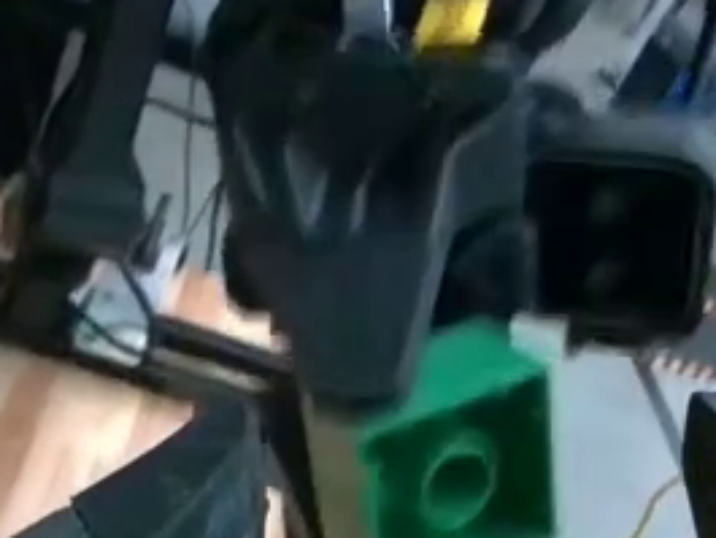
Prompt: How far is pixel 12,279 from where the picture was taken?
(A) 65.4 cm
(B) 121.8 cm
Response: A

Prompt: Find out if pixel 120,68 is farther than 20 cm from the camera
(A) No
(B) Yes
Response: B

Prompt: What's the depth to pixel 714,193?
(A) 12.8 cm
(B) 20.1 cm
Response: B

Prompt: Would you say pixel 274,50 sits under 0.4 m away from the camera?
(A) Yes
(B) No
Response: A

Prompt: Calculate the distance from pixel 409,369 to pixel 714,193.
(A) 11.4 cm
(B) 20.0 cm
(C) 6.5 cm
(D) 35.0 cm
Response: A

